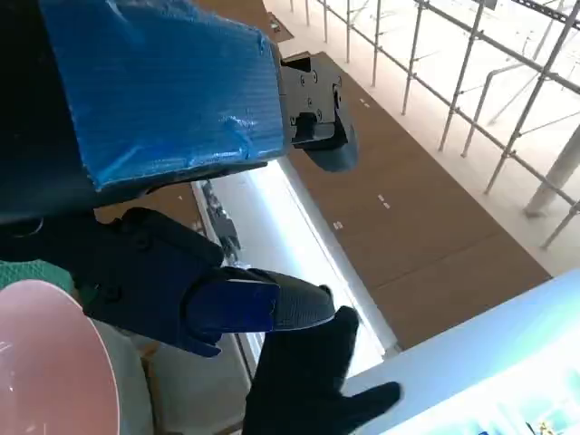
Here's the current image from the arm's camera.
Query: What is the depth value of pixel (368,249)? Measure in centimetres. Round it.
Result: 214 centimetres
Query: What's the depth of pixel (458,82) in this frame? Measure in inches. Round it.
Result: 114 inches
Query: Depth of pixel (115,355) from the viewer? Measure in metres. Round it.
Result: 1.28 metres
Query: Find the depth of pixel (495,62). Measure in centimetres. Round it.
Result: 271 centimetres
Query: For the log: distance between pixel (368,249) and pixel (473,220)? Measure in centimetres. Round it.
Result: 66 centimetres
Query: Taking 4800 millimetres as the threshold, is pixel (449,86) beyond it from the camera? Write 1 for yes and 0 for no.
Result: 0
